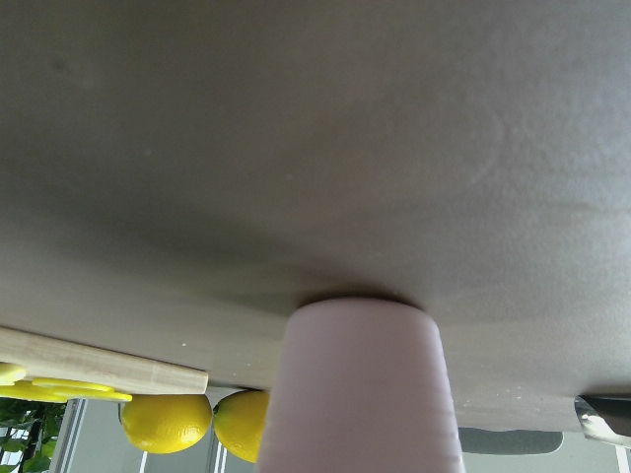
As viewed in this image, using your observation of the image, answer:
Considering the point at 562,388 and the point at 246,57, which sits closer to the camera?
the point at 246,57

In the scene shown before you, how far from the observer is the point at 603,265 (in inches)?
4.66

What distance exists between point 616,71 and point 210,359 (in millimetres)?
286

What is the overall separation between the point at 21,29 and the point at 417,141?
0.06 meters

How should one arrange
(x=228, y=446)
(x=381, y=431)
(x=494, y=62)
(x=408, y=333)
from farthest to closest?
(x=228, y=446) → (x=408, y=333) → (x=381, y=431) → (x=494, y=62)

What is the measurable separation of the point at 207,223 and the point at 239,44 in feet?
0.19

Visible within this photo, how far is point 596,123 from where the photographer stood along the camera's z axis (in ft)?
0.23

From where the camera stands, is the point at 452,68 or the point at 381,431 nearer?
the point at 452,68

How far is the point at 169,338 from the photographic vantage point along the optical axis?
0.25 metres

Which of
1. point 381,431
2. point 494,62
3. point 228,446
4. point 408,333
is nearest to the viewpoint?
point 494,62

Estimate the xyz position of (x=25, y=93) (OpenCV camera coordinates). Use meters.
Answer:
(-0.047, -0.023, 0.074)

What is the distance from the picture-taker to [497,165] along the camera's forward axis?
0.08 metres

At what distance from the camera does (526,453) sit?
3.915 feet

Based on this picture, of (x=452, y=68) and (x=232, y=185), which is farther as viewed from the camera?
(x=232, y=185)

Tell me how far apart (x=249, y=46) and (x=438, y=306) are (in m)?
0.12

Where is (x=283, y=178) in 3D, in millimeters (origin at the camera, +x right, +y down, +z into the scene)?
(-7, -11, 91)

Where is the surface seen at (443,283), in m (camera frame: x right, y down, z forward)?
(0.038, 0.015, 0.139)

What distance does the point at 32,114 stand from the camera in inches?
3.10

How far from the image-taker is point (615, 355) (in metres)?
0.21

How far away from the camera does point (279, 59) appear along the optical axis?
0.208 feet

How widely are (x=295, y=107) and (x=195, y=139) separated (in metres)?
0.02

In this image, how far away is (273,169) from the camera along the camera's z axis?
8.9cm

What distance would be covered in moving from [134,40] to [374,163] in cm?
4.4
